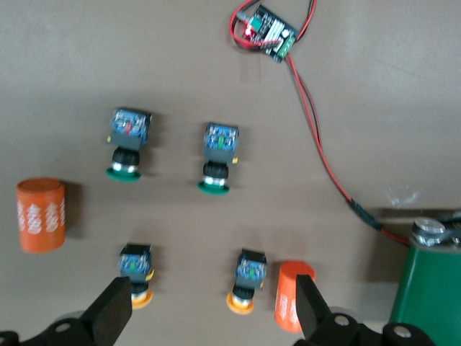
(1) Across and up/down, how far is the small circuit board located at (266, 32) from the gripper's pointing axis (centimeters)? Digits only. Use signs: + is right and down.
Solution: 4.5, -19.6
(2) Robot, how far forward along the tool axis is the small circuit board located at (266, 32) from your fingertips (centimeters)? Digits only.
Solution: 13.4
